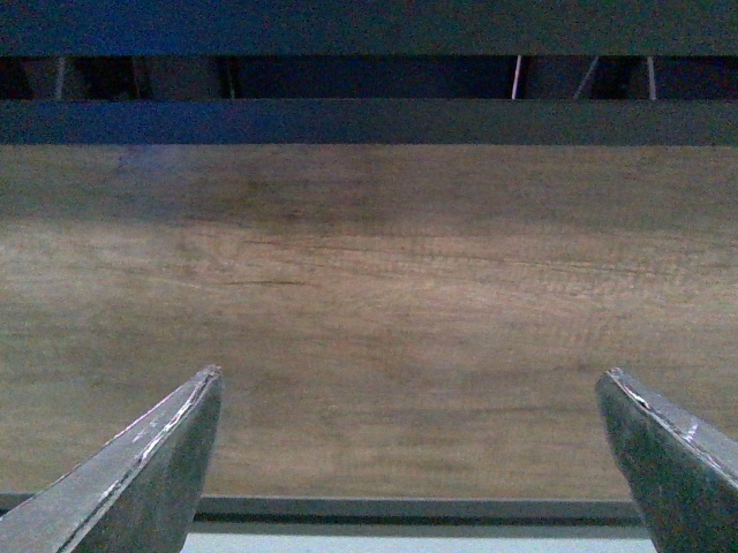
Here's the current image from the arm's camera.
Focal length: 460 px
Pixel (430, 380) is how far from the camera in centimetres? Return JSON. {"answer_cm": 40.4}
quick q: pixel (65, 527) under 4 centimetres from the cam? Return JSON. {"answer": false}
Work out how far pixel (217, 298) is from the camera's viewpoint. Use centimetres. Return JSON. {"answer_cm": 36.6}
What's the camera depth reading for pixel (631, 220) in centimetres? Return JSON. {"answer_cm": 33.0}
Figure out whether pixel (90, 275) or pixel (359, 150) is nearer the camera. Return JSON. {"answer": "pixel (359, 150)"}
